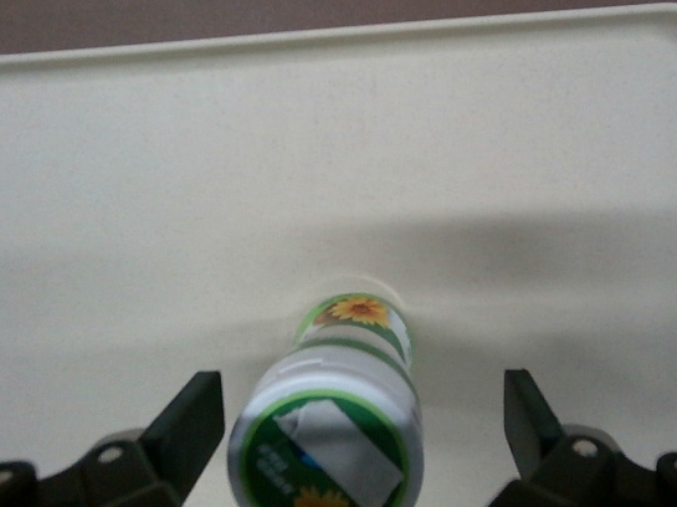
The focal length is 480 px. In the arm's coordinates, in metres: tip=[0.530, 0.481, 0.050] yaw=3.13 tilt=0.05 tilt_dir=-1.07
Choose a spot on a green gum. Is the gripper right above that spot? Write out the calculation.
Green gum: pixel (334, 433)
Where the gripper would land: (365, 373)
Error right in the picture ~ -0.006 m
Error up in the picture ~ -0.003 m
Picture right, in the arm's axes = (cos(yaw), sin(yaw)) = (cos(3.13), sin(3.13)) = (-1.000, 0.012)
Picture up, in the arm's axes = (-sin(yaw), cos(yaw)) = (-0.012, -1.000)
Move = error right * picture right + error up * picture up = -0.006 * (-1.000, 0.012) + (-0.003) * (-0.012, -1.000) = (0.006, 0.003) m
Goal = tip + move = (0.530, 0.481) + (0.006, 0.003) = (0.536, 0.484) m
Distance to move = sqrt(0.006**2 + 0.003**2) = 0.007 m
Lined up (within 0.02 m)? 0.007 < 0.02, so yes
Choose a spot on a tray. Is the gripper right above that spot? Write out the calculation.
Tray: pixel (552, 159)
Where the gripper would land: (365, 373)
Error right in the picture ~ 0.076 m
Error up in the picture ~ 0.069 m
Picture right, in the arm's axes = (cos(yaw), sin(yaw)) = (cos(3.13), sin(3.13)) = (-1.000, 0.012)
Picture up, in the arm's axes = (-sin(yaw), cos(yaw)) = (-0.012, -1.000)
Move = error right * picture right + error up * picture up = 0.076 * (-1.000, 0.012) + 0.069 * (-0.012, -1.000) = (-0.077, -0.068) m
Goal = tip + move = (0.530, 0.481) + (-0.077, -0.068) = (0.453, 0.413) m
Distance to move = sqrt((-0.077)**2 + (-0.068)**2) = 0.103 m
Lined up (within 0.02 m)? 0.103 >= 0.02, so no
